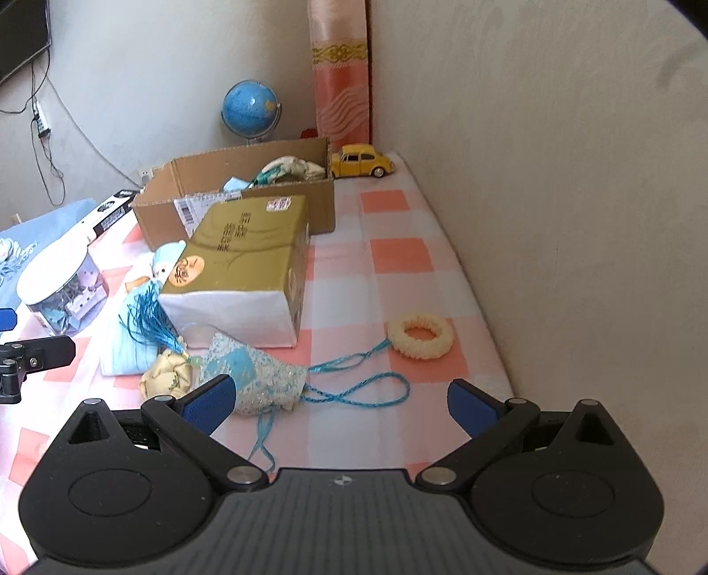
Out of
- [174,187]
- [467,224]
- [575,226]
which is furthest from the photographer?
[174,187]

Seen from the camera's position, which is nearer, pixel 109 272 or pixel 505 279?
pixel 505 279

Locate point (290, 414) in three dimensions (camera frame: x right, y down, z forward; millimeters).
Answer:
(-34, 71, 203)

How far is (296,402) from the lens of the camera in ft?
0.643

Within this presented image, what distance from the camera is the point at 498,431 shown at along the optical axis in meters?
0.070

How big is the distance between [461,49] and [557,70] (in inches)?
5.94

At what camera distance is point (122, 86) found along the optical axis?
2.967 ft

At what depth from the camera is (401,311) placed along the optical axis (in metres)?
0.262

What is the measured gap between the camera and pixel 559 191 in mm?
147

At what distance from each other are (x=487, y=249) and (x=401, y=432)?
160 millimetres

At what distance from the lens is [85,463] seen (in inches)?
1.75

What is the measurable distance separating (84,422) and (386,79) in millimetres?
725

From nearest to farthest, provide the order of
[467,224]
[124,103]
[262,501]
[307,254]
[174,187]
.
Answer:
[262,501], [467,224], [307,254], [174,187], [124,103]

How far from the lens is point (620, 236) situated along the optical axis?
105mm

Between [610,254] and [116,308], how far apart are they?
399mm

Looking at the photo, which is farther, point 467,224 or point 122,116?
point 122,116

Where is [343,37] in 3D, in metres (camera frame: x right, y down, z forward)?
(0.000, -0.668, 0.629)

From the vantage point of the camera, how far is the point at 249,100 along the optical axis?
90.6cm

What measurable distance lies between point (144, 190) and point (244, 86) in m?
0.832

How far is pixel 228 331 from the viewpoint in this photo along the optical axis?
22.8 cm

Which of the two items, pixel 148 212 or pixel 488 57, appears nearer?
pixel 488 57

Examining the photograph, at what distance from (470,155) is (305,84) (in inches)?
42.52

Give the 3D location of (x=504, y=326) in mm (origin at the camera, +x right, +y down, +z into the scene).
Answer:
(121, 17, 227)
